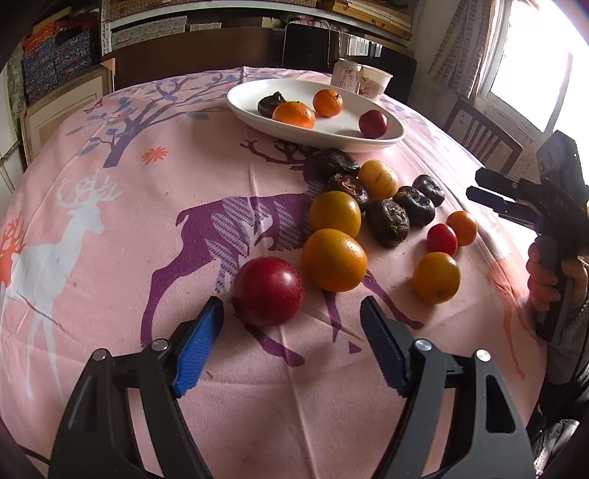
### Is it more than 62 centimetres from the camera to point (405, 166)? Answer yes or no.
No.

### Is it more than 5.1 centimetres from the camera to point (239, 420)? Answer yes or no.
Yes.

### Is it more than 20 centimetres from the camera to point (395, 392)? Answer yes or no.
No.

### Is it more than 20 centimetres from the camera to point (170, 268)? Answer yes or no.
No.

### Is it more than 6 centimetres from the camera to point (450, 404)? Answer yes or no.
Yes.

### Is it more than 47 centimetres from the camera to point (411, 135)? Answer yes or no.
No.

